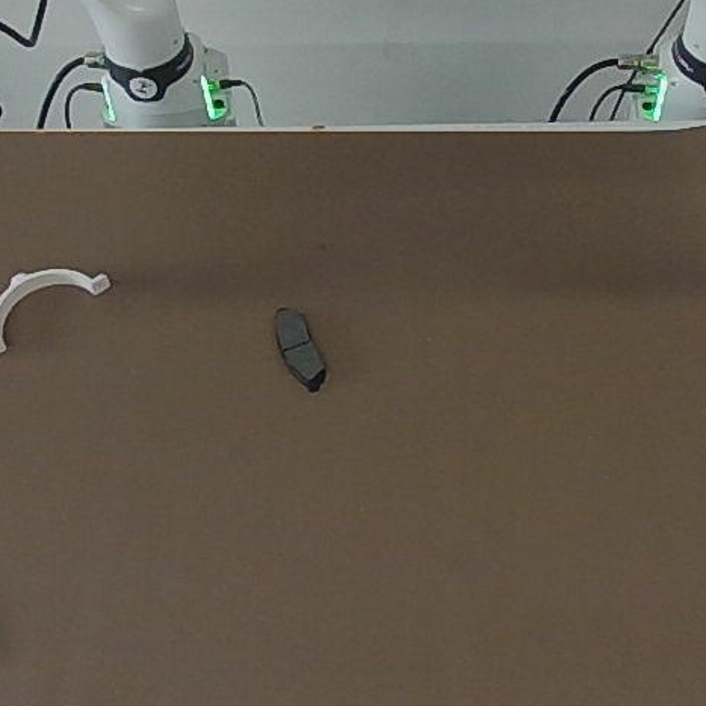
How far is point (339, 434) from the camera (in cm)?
97.7
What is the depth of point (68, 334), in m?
1.045
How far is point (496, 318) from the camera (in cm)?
107.2
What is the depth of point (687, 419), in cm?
99.5
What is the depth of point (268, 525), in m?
0.918
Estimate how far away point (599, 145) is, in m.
1.240
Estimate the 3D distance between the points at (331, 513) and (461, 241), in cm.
38.1
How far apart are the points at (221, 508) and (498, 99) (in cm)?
134.0
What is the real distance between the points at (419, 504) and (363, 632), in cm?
13.6
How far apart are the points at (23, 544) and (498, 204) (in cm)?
65.7
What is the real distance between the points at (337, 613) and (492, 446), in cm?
23.0
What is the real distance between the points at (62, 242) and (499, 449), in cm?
58.7
